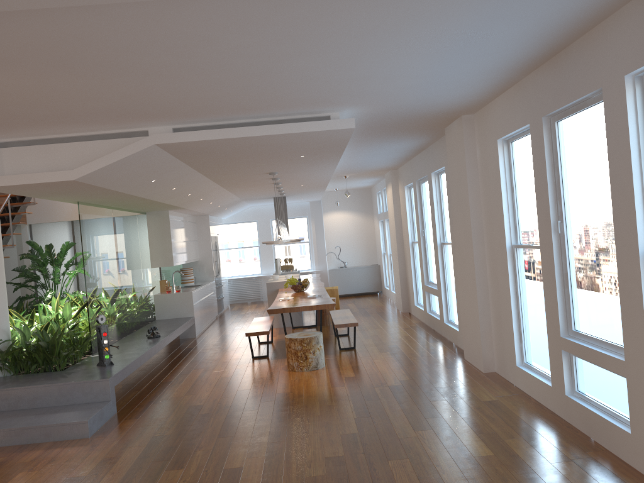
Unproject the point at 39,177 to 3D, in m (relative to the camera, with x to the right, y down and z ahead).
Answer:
(-2.50, -0.57, 4.93)

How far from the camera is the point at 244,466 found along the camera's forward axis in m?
3.94

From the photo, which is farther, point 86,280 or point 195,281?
point 195,281

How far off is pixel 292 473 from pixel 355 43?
2.81 meters

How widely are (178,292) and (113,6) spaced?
7.83 meters

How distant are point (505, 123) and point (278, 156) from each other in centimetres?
253

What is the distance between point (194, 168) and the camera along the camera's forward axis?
6684 millimetres

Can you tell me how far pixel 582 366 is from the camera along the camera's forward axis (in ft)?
13.5

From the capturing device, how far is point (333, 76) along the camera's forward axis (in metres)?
3.98

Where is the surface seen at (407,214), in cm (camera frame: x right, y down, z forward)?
(152, -49, 994)

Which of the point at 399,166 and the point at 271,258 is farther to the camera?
the point at 271,258

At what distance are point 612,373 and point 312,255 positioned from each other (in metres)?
11.5

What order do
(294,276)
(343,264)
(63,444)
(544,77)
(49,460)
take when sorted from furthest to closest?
(343,264), (294,276), (63,444), (49,460), (544,77)

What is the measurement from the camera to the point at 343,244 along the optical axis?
47.4 feet

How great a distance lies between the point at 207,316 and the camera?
11078 mm

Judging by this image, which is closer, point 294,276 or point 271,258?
point 294,276

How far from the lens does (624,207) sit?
327cm

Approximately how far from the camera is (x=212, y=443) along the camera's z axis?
4480mm

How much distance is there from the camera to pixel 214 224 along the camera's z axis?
1291cm

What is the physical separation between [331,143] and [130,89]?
2352 mm

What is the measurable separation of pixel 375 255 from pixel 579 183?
10593 mm

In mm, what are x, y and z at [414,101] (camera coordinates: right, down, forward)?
(824, -1252, 4991)

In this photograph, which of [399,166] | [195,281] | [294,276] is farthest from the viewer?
[195,281]
